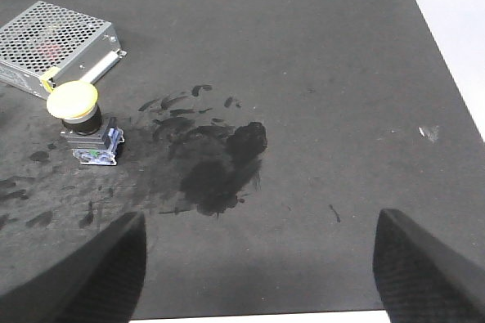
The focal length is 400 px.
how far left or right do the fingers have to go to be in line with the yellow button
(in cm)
left by 14.6
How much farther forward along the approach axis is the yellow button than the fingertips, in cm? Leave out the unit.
21.2
